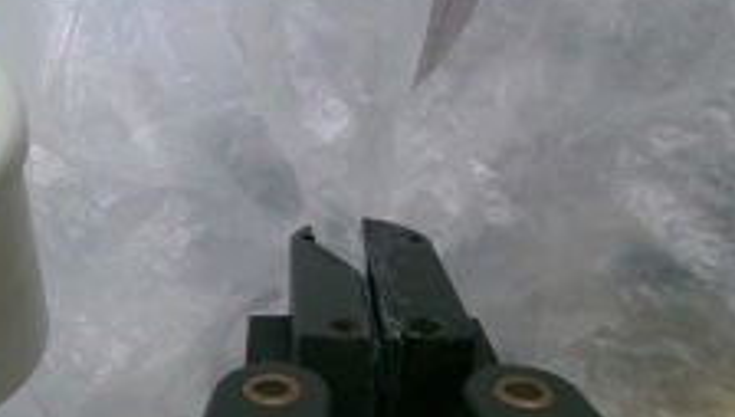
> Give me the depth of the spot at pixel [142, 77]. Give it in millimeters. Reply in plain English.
The z-distance from the camera to the spot at pixel [142, 77] is 143 mm.
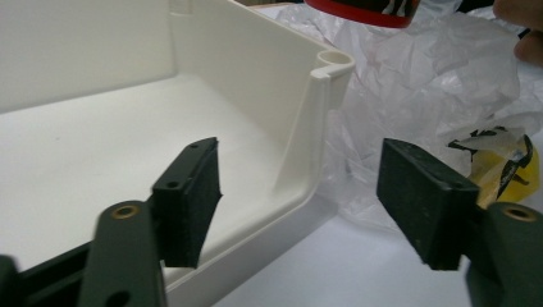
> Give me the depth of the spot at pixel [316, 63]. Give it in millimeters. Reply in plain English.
The z-distance from the camera to the spot at pixel [316, 63] is 136 mm.
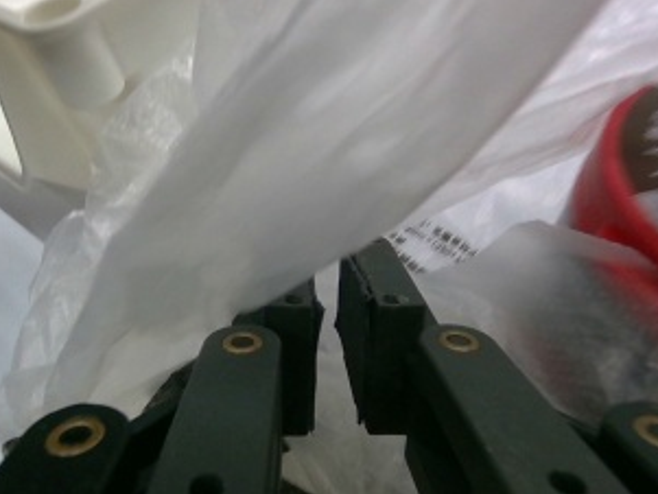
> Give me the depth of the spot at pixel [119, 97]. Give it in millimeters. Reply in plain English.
The z-distance from the camera to the spot at pixel [119, 97] is 139 mm.
